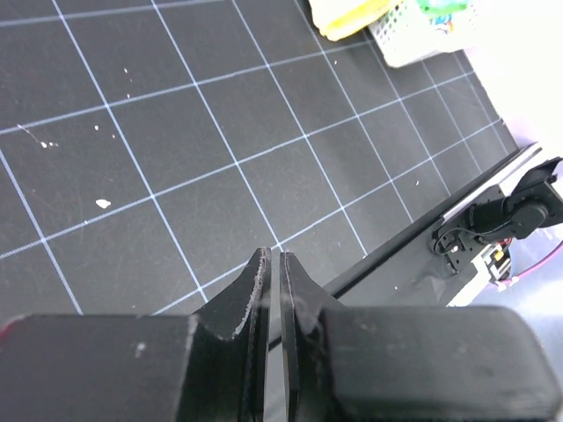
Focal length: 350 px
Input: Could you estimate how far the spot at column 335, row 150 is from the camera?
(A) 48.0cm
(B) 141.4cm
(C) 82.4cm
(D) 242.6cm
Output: (A) 48.0cm
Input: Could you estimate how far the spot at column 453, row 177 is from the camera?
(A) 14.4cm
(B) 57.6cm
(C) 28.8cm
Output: (B) 57.6cm
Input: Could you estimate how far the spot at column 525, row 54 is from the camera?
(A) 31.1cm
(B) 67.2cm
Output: (B) 67.2cm
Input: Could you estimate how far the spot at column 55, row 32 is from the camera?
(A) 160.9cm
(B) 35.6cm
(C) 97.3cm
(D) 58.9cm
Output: (B) 35.6cm
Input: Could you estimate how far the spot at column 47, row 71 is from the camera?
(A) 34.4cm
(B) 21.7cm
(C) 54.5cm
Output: (A) 34.4cm
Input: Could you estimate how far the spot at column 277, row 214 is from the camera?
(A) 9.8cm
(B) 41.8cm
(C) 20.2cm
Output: (B) 41.8cm
